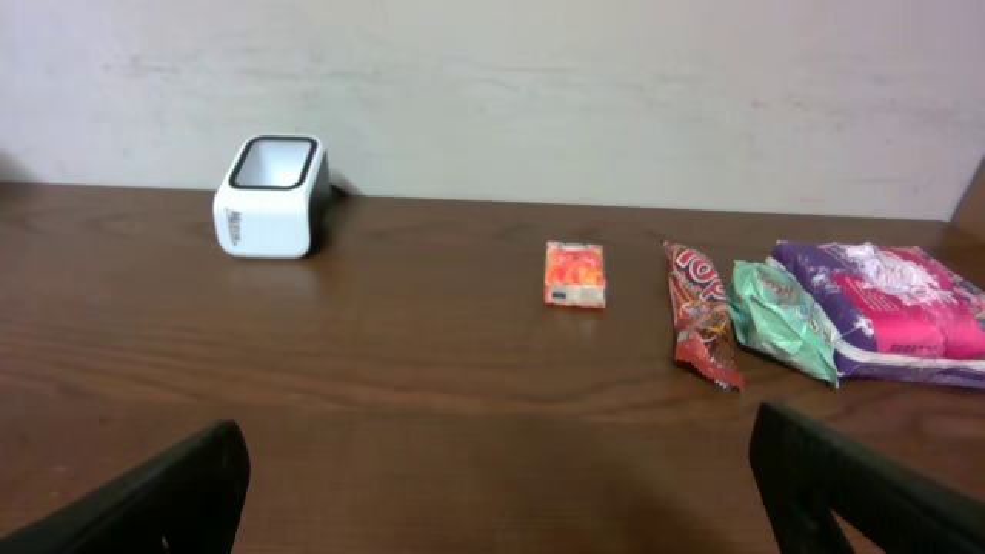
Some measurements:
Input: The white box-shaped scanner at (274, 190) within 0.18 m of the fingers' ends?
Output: No.
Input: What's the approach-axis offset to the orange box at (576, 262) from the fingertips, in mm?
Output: 332
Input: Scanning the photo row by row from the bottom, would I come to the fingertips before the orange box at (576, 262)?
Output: Yes.
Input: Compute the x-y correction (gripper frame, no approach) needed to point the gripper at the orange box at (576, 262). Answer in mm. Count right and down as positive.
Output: 75, 101
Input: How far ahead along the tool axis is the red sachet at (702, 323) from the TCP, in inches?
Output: 10
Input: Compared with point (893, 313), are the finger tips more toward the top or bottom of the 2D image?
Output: Bottom.
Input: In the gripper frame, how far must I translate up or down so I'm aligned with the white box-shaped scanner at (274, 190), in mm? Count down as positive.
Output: 47
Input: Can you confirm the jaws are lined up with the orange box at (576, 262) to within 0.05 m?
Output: No.
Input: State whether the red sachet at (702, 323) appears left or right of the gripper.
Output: right
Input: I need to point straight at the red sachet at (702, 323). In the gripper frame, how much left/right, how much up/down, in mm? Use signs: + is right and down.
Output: 160, 118
